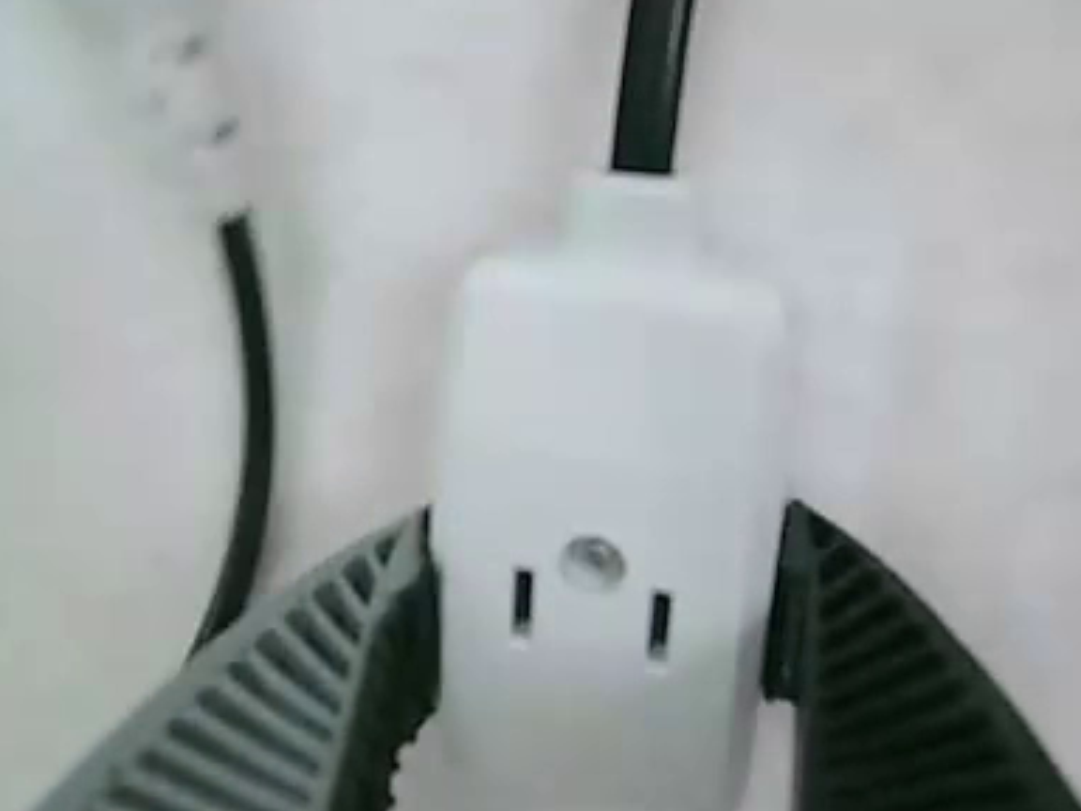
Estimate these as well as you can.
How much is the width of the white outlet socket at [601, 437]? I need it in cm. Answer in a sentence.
The width across the white outlet socket at [601, 437] works out to 2.8 cm.

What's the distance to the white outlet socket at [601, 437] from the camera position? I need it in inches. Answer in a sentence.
The range from the camera to the white outlet socket at [601, 437] is 4.0 in.

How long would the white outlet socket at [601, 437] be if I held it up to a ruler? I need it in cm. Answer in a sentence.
The span of the white outlet socket at [601, 437] along its longest direction is 5.3 cm.

